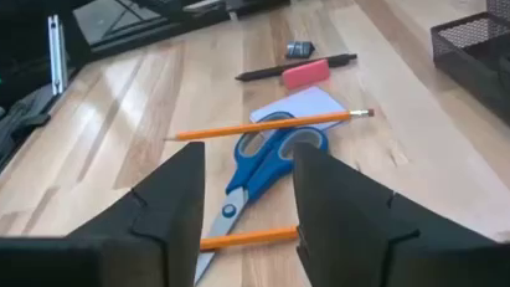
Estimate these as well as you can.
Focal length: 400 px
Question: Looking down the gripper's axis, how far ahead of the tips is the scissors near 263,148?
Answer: 213 millimeters

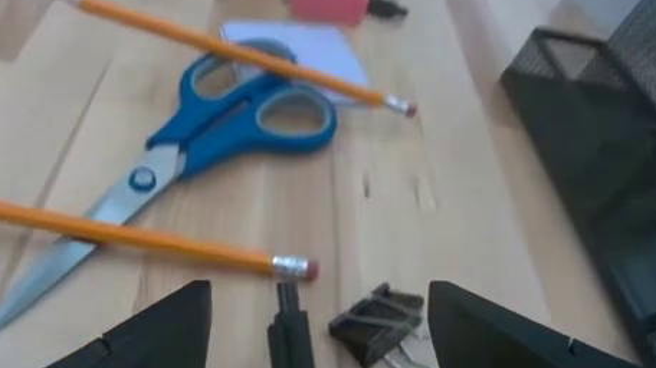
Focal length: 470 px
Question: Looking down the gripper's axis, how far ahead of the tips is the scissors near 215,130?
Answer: 120 millimeters

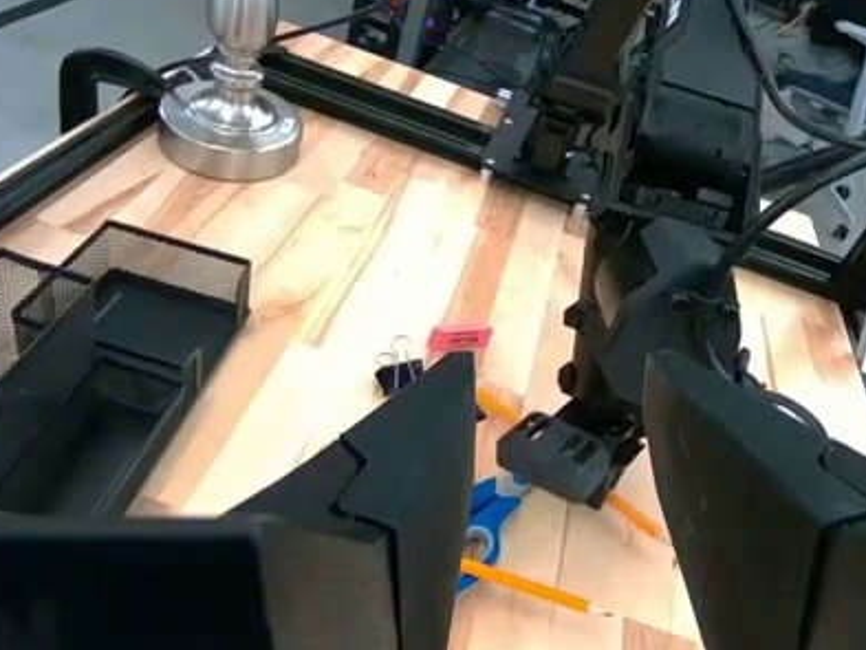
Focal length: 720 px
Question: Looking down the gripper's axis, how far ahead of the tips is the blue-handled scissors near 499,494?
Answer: 283 millimeters

